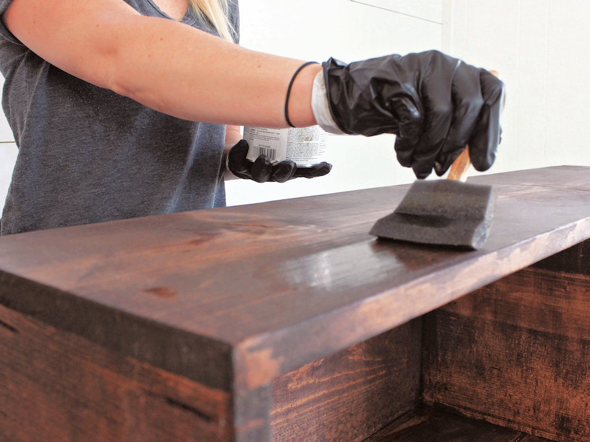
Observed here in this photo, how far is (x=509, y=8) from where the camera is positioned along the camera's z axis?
2976 mm

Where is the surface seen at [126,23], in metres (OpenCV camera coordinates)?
(-0.22, -0.26, 0.76)

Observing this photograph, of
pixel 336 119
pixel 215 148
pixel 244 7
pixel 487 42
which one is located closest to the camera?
pixel 336 119

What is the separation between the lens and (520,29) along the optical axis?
2940 millimetres

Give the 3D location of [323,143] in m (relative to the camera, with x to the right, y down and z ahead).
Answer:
(0.05, -0.14, 1.04)

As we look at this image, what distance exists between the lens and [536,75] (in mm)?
2886

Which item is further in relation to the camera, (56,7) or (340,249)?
(56,7)

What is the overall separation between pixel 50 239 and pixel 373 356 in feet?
1.99

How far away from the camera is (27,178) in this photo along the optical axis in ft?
3.42

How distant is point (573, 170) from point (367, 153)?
1486 millimetres

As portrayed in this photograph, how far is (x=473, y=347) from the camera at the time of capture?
3.29ft

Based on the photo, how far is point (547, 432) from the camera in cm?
93

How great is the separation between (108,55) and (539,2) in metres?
2.72

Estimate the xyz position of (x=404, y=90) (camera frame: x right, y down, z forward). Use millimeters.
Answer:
(114, -136, 576)

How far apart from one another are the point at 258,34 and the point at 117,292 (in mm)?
2036

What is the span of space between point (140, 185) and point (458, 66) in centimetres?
74

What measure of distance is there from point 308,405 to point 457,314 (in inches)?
12.6

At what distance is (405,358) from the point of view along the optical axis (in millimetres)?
1050

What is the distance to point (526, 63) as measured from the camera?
2929mm

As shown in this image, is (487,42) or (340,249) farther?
(487,42)

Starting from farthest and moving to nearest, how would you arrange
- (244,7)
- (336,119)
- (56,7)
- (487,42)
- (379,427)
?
(487,42) > (244,7) > (379,427) > (56,7) > (336,119)

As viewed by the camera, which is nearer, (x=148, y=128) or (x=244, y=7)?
(x=148, y=128)

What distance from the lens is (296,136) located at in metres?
0.99
